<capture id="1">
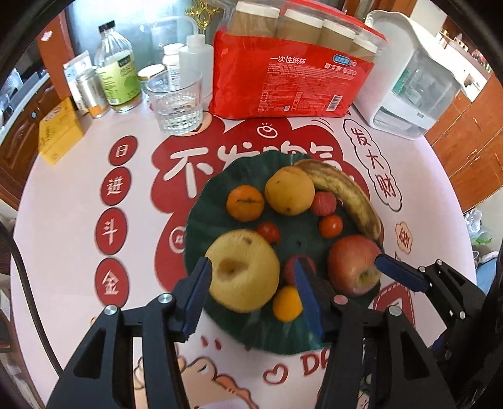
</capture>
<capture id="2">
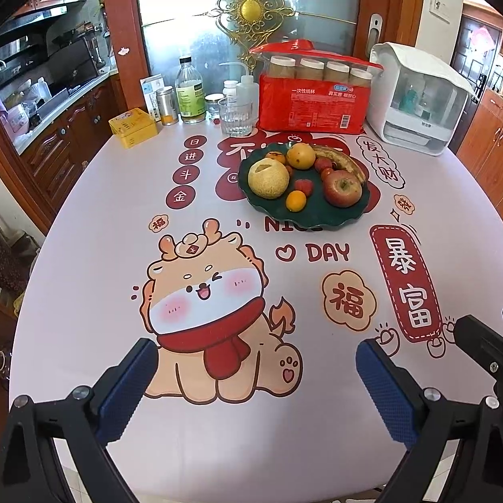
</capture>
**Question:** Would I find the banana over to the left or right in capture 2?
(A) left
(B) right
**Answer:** (B) right

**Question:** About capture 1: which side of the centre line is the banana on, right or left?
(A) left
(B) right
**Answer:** (B) right

